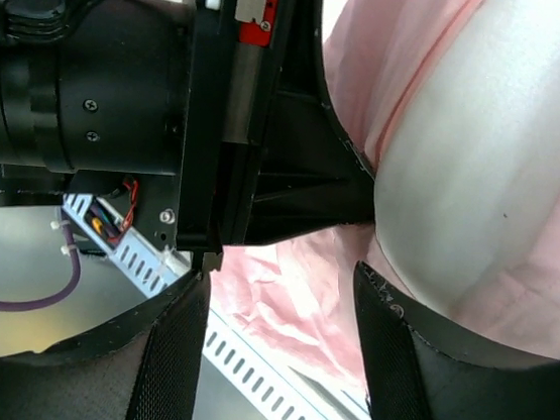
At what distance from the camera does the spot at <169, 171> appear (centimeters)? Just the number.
13.0
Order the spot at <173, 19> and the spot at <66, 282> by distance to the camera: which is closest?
spot at <173, 19>
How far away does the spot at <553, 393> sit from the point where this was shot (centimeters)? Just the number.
4.2
